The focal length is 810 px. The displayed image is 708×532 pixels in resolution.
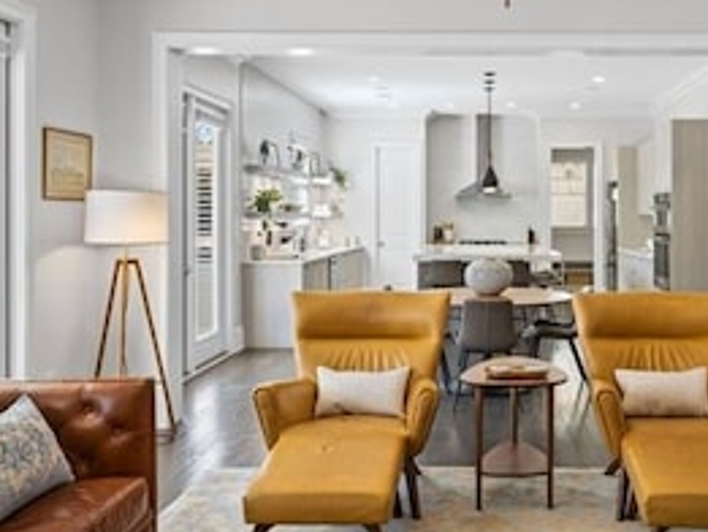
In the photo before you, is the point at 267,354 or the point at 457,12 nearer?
the point at 457,12

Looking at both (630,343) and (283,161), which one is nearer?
(630,343)

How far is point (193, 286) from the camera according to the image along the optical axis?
7.16 meters

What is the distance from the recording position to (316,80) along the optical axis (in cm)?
872

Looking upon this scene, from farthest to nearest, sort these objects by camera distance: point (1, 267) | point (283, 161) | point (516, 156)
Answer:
1. point (516, 156)
2. point (283, 161)
3. point (1, 267)

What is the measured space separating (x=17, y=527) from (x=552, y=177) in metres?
9.95

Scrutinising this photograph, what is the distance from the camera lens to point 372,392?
3.79 m

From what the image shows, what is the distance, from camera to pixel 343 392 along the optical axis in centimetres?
382

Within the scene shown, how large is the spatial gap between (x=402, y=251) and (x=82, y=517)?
871cm

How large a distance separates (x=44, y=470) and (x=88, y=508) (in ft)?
0.68

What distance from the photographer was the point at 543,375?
3.85m

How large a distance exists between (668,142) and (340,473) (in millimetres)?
6202

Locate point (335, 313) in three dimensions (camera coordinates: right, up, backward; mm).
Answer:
(-64, -221, -4087)

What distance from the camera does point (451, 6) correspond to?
4.99 meters

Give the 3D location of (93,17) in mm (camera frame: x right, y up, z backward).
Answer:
(-1581, 1572, -5363)

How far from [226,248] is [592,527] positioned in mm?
5069

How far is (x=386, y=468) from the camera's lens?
3172 mm

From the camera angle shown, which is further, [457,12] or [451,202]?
[451,202]

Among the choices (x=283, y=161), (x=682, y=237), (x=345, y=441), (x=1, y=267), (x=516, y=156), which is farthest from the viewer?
(x=516, y=156)

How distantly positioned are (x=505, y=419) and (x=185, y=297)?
2.89 m

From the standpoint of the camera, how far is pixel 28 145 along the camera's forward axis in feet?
15.3

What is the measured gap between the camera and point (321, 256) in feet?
29.4

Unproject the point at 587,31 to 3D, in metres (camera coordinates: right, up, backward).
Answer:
(1.48, 1.48, -4.87)
